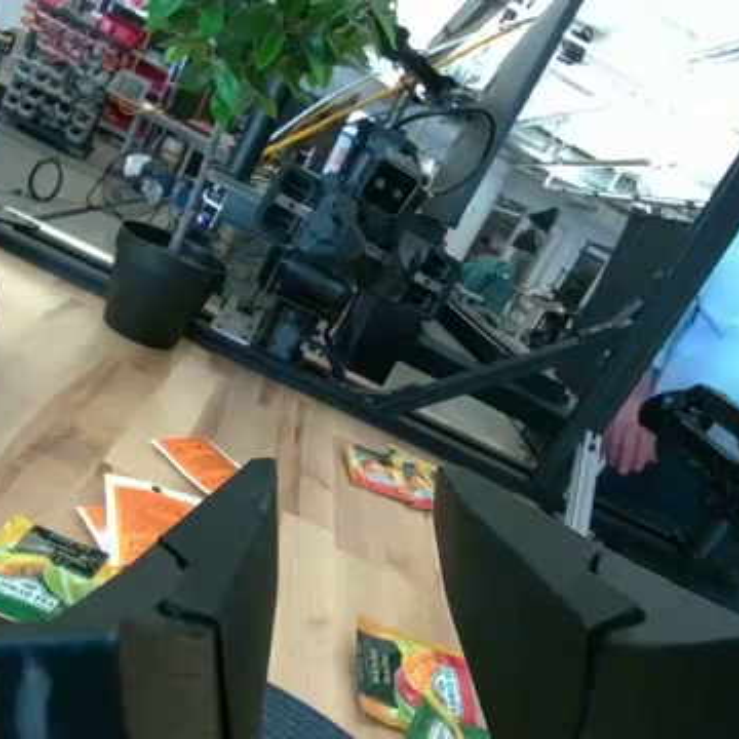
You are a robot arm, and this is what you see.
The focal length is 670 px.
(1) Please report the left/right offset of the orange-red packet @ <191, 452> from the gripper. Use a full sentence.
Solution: The lateral offset of the orange-red packet @ <191, 452> from the gripper fingertips is 0.098 metres left.
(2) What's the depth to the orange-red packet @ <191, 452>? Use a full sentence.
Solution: In this image, the depth of the orange-red packet @ <191, 452> is roughly 0.509 metres.
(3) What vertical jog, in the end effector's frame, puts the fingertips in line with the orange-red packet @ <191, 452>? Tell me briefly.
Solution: You'd move 0.174 metres down.
